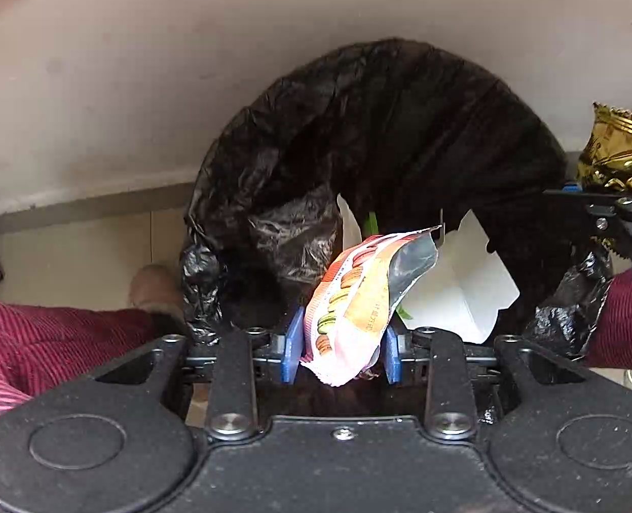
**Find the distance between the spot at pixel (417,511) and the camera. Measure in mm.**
42 mm

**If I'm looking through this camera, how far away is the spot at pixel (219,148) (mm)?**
210 mm

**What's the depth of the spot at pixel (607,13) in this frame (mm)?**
244 mm

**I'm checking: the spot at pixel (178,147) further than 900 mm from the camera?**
no

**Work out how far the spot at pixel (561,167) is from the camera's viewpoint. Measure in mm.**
252 mm

